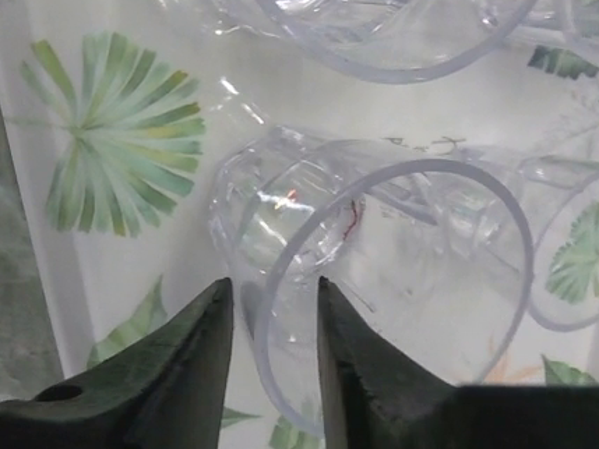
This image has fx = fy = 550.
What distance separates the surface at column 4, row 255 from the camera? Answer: approximately 19.6 cm
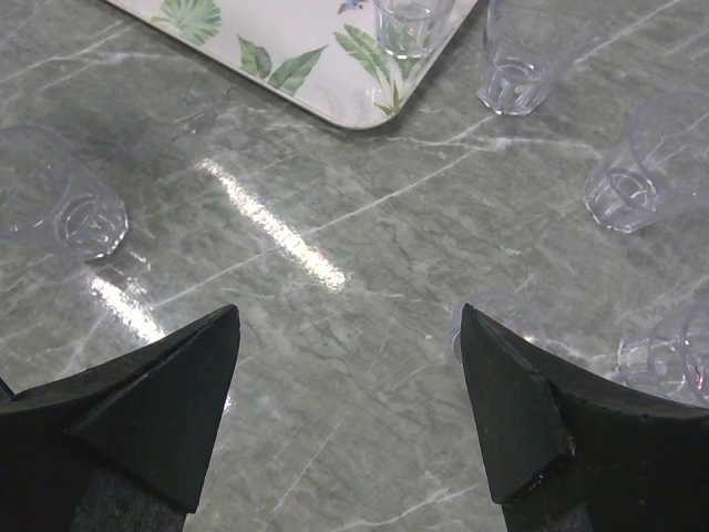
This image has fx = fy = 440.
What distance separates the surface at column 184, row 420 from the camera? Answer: approximately 10.4 cm
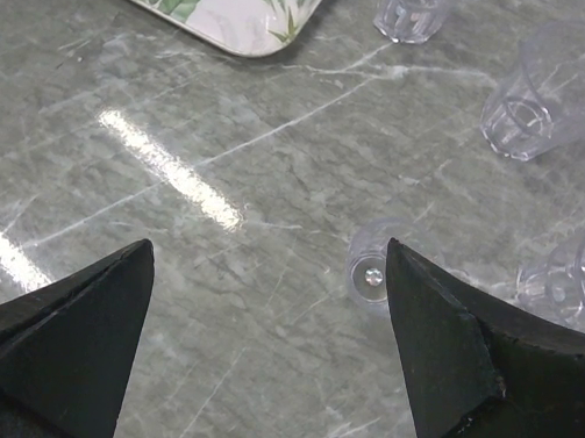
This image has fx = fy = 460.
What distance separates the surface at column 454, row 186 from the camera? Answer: approximately 38.2 cm
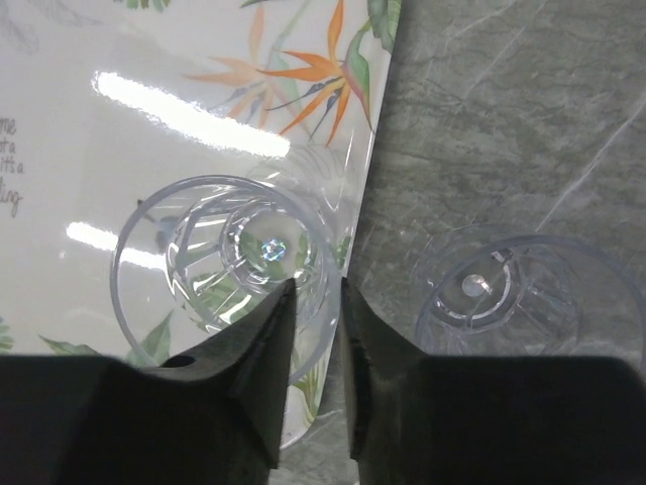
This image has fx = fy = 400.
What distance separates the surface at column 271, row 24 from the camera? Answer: approximately 20.7 cm
